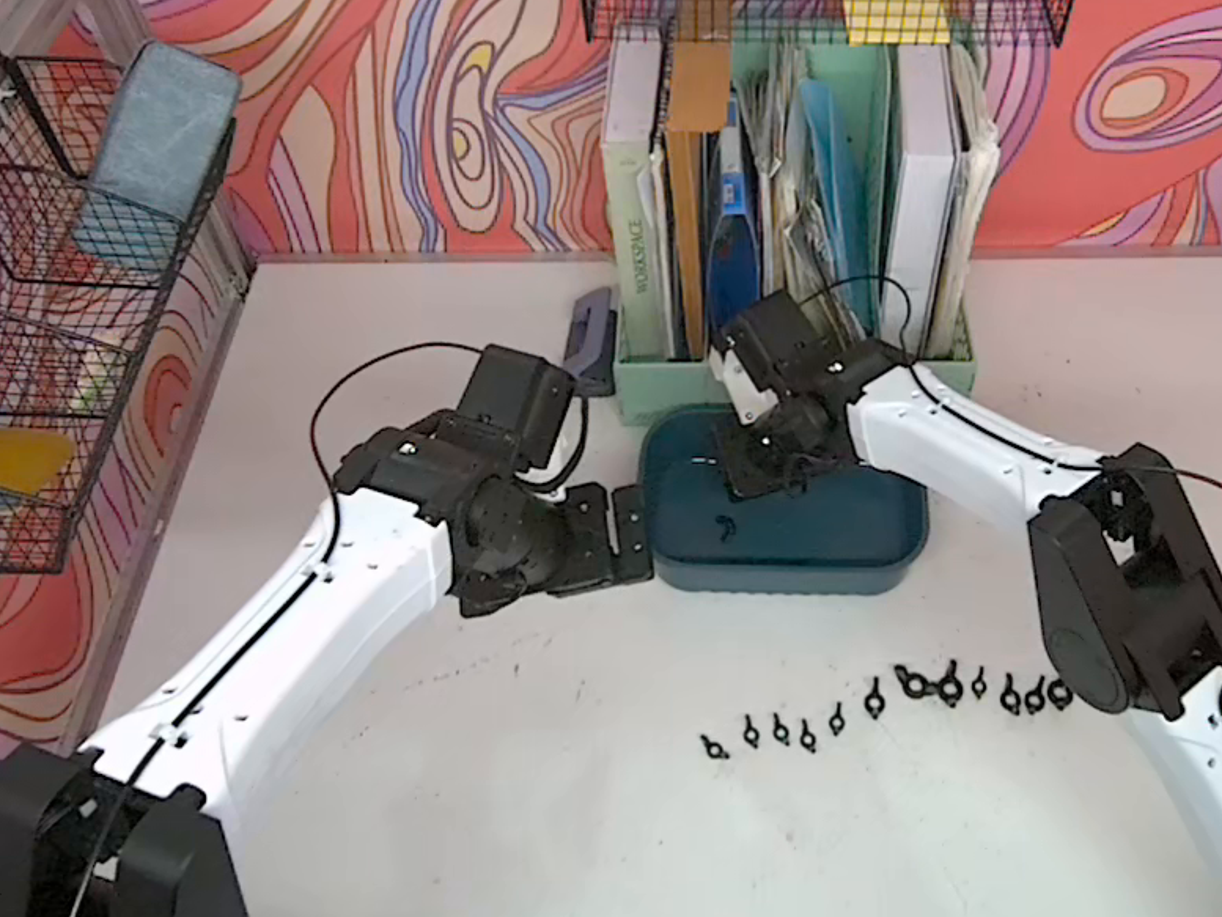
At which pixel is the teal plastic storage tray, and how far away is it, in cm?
(832, 526), 101.3 cm
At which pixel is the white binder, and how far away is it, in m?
(919, 206), 0.971 m
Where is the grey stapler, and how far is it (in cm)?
(592, 360), 107.8 cm
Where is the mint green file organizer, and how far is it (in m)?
(739, 172), 0.982 m
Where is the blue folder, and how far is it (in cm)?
(735, 257), 97.8 cm
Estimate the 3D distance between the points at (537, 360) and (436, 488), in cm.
11.1
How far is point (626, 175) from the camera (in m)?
0.932
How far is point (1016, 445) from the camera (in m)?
0.684
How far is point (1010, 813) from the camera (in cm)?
86.4
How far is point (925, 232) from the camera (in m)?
0.992
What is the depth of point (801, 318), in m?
0.866
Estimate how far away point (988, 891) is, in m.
0.830
